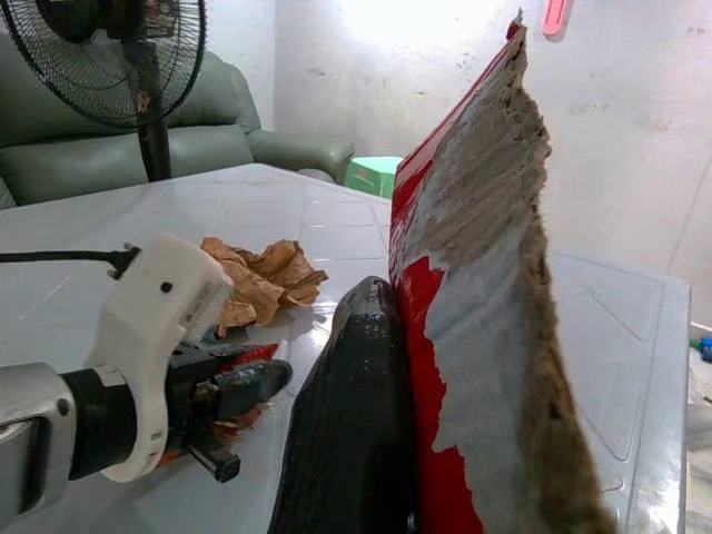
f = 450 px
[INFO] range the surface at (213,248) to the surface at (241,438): 22 cm.
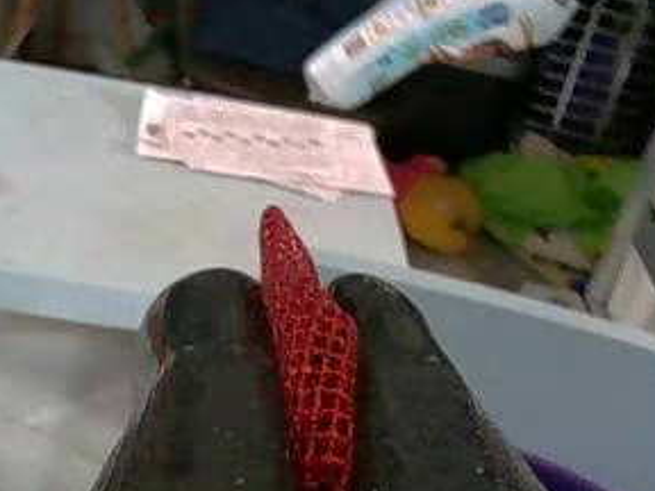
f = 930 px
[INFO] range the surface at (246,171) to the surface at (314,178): 8 cm.
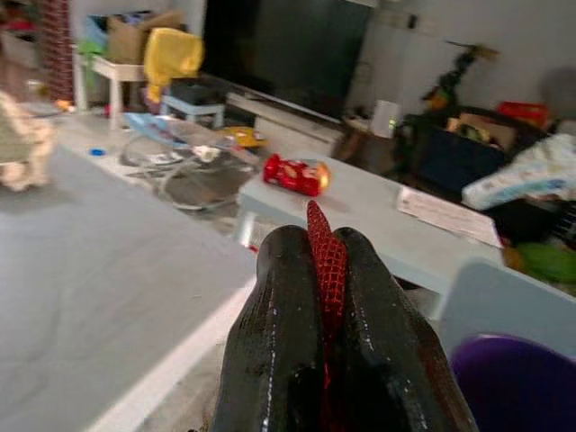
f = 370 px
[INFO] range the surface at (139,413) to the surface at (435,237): 94 cm.
